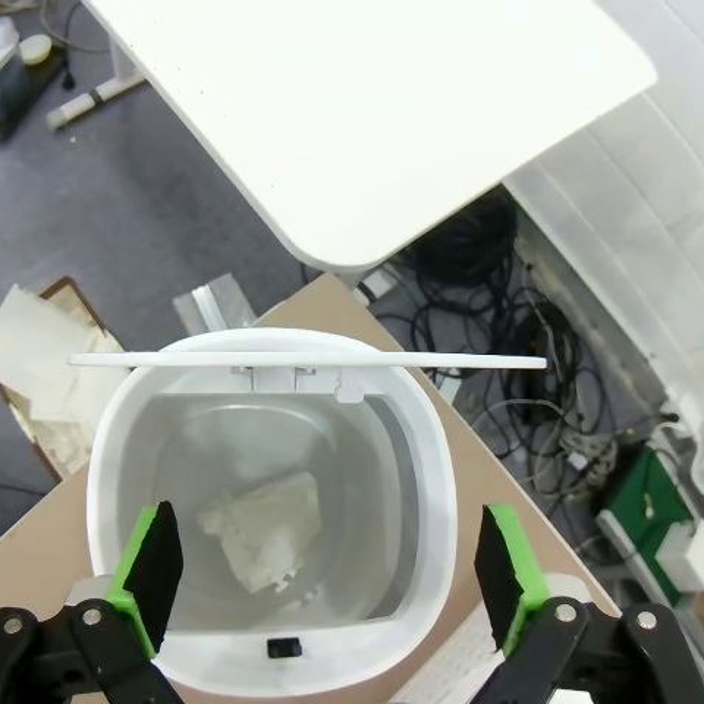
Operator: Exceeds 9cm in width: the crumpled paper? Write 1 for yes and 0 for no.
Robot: 0
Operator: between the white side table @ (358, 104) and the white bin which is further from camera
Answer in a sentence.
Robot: The white side table, it's more distant.
